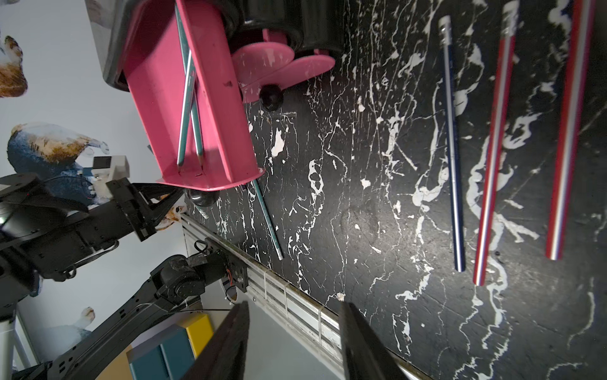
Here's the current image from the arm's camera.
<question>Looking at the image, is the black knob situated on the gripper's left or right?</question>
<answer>left</answer>
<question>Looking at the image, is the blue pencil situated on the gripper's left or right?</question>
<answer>right</answer>
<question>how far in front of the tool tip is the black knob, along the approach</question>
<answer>approximately 215 millimetres</answer>
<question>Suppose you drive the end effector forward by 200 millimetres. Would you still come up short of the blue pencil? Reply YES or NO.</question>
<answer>NO</answer>
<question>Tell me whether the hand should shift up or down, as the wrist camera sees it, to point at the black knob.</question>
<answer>up</answer>
